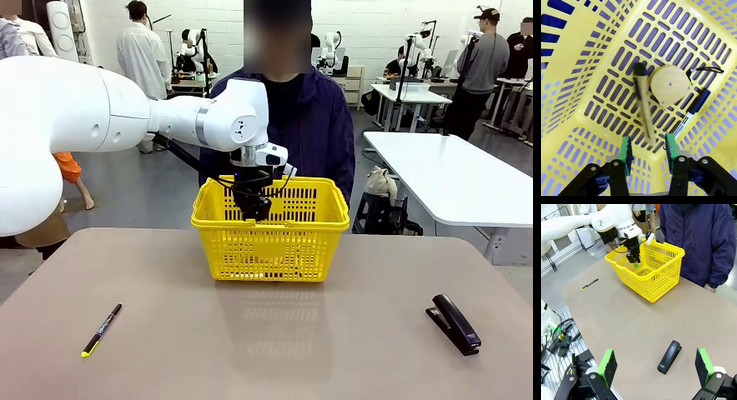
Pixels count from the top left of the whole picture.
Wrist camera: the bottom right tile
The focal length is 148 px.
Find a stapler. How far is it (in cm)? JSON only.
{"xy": [670, 357], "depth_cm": 46.9}
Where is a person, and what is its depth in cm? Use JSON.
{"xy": [698, 241], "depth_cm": 61.0}
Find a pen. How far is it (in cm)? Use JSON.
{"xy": [589, 284], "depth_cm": 93.1}
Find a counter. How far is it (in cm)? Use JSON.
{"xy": [646, 331], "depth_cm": 61.0}
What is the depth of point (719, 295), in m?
1.80
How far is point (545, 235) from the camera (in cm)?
49.1
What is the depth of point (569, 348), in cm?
79.2
